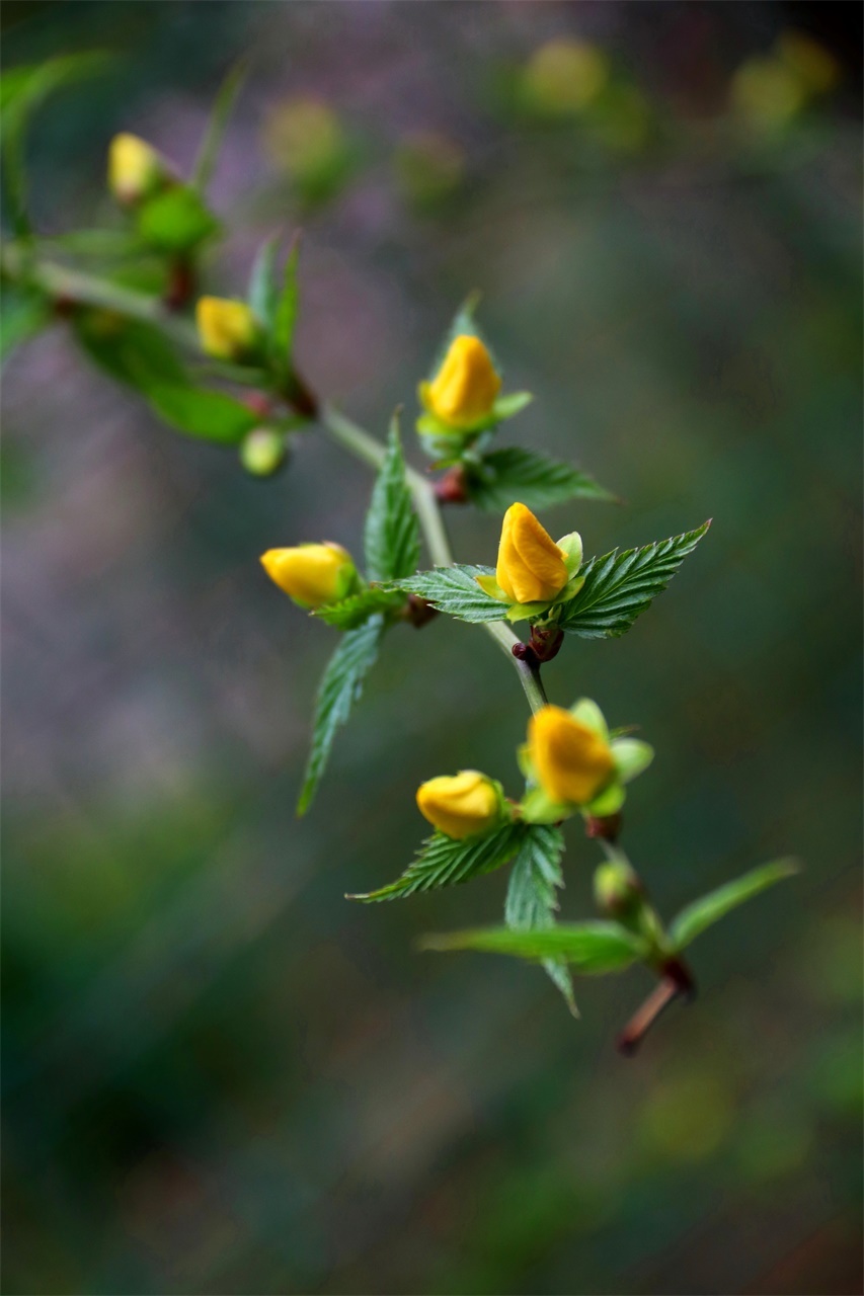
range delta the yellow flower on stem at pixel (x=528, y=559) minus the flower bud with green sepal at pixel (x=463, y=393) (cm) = -4
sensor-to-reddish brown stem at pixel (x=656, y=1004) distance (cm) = 19
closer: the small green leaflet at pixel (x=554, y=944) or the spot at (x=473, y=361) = small green leaflet at pixel (x=554, y=944)
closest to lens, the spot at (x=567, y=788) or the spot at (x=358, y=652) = spot at (x=567, y=788)
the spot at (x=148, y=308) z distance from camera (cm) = 30
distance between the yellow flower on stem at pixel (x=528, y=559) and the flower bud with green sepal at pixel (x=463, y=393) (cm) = 5
